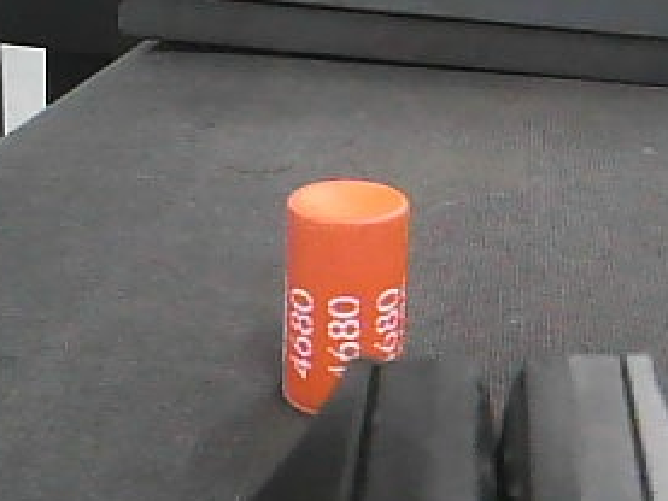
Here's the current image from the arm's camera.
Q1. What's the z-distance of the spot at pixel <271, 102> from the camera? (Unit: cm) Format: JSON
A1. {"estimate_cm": 84.1}

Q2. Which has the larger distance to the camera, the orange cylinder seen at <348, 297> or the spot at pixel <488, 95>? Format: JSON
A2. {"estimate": "spot at pixel <488, 95>"}

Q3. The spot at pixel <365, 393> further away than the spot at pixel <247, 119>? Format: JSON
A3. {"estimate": false}

